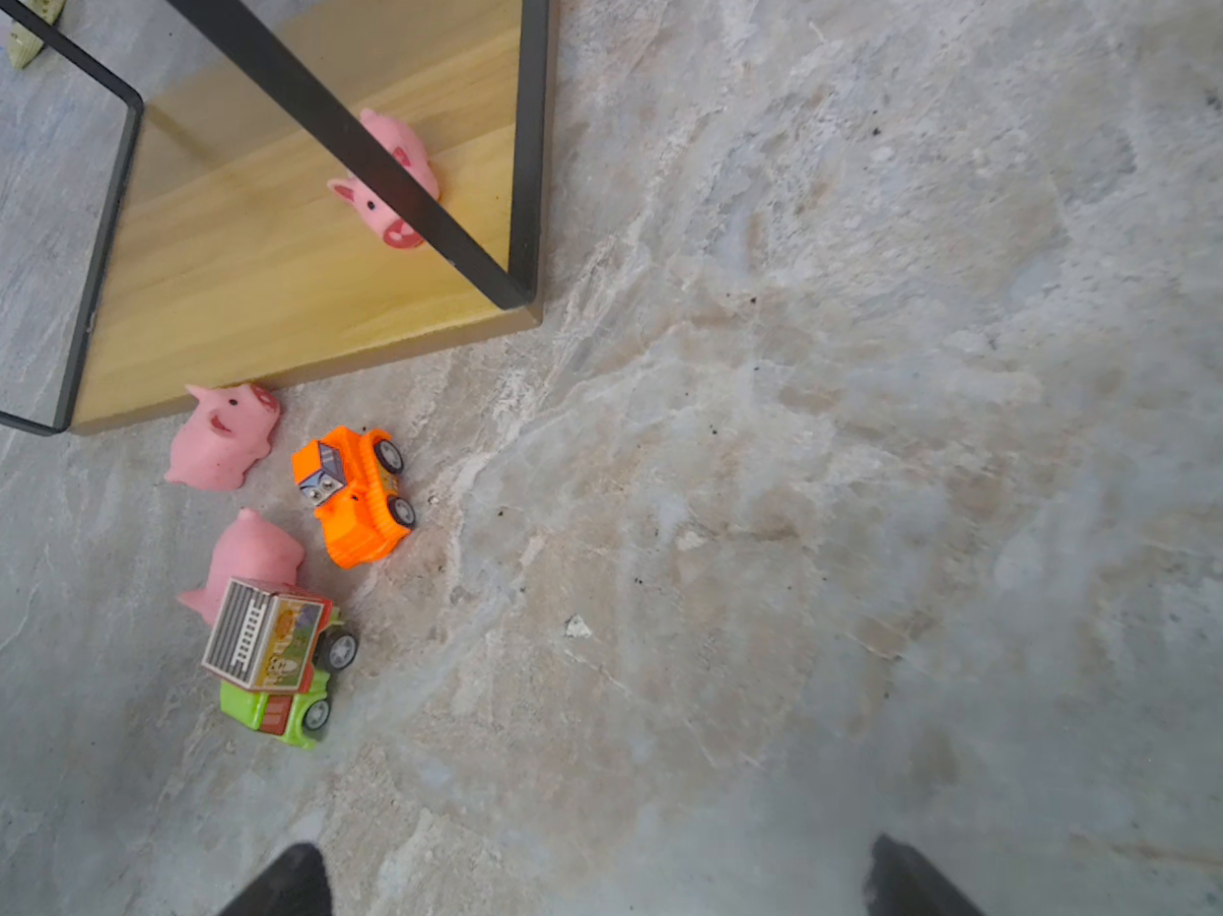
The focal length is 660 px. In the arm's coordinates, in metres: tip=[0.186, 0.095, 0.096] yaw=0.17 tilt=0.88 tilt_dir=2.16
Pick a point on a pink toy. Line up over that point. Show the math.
Pink toy: pixel (219, 443)
Spot straight below the gripper: (741, 812)
Error right in the image ≈ -0.199 m
Error up in the image ≈ 0.123 m
Image right, in the arm's axes = (cos(yaw), sin(yaw)) = (cos(0.17), sin(0.17)) = (0.986, 0.169)
Image up, in the arm's axes = (-sin(yaw), cos(yaw)) = (-0.169, 0.986)
Move = error right × image right + error up × image up = -0.199 × (0.986, 0.169) + 0.123 × (-0.169, 0.986) = (-0.217, 0.088) m
Target = tip + move = (0.186, 0.095) + (-0.217, 0.088) = (-0.031, 0.183) m
Distance to move = √((-0.217)² + 0.088²) = 0.234 m
Already lined up (within 0.02 m)? 0.234 ≥ 0.02, so no
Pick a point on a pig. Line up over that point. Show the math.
Pig: pixel (258, 555)
Spot straight below the gripper: (741, 812)
Error right in the image ≈ -0.167 m
Error up in the image ≈ 0.076 m
Image right, in the arm's axes = (cos(yaw), sin(yaw)) = (cos(0.17), sin(0.17)) = (0.986, 0.169)
Image up, in the arm's axes = (-sin(yaw), cos(yaw)) = (-0.169, 0.986)
Move = error right × image right + error up × image up = -0.167 × (0.986, 0.169) + 0.076 × (-0.169, 0.986) = (-0.178, 0.047) m
Target = tip + move = (0.186, 0.095) + (-0.178, 0.047) = (0.008, 0.142) m
Distance to move = √((-0.178)² + 0.047²) = 0.184 m
Already lined up (within 0.02 m)? 0.184 ≥ 0.02, so no
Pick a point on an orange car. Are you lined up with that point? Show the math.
Orange car: pixel (350, 468)
Spot straight below the gripper: (741, 812)
Error right in the image ≈ -0.125 m
Error up in the image ≈ 0.101 m
Image right, in the arm's axes = (cos(yaw), sin(yaw)) = (cos(0.17), sin(0.17)) = (0.986, 0.169)
Image up, in the arm's axes = (-sin(yaw), cos(yaw)) = (-0.169, 0.986)
Move = error right × image right + error up × image up = -0.125 × (0.986, 0.169) + 0.101 × (-0.169, 0.986) = (-0.140, 0.078) m
Target = tip + move = (0.186, 0.095) + (-0.140, 0.078) = (0.046, 0.173) m
Distance to move = √((-0.140)² + 0.078²) = 0.160 m
Lined up (within 0.02 m)? 0.160 ≥ 0.02, so no
